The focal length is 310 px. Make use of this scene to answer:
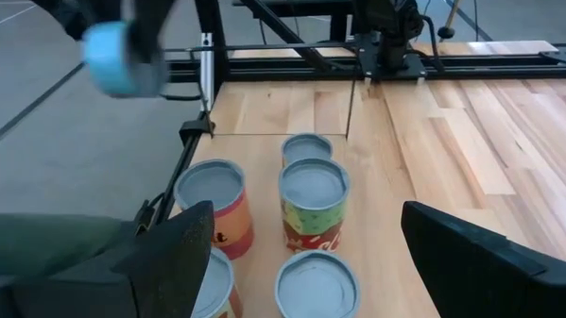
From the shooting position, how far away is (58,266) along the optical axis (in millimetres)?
617

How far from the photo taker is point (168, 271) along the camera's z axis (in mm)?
72

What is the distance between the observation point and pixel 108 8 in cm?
26.0

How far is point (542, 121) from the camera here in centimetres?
52.1

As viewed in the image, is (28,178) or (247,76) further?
(28,178)

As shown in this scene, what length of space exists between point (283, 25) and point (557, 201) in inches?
20.22

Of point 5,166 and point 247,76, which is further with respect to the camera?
point 5,166

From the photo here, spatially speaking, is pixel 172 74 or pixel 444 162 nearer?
pixel 444 162

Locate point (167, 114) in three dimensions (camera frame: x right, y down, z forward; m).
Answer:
(-0.756, -0.291, 2.023)

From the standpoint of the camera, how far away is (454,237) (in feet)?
0.27

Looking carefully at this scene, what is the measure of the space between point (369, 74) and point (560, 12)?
12.271 ft

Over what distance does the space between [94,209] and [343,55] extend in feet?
4.51

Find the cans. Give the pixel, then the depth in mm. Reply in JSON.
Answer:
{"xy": [312, 203], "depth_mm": 269}

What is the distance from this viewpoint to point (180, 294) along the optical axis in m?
0.08

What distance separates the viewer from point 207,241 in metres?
0.10

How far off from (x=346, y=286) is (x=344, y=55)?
0.58m

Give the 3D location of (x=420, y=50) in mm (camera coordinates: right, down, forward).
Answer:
(310, -246, 694)

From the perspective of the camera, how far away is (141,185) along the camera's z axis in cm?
156.6
